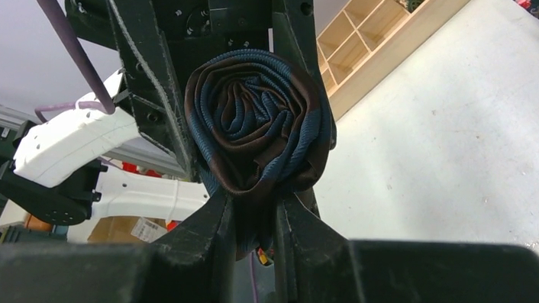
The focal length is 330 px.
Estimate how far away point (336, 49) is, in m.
0.644
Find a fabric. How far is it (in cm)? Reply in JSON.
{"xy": [256, 107], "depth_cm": 14.8}
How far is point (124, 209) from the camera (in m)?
0.467
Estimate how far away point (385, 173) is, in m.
0.489
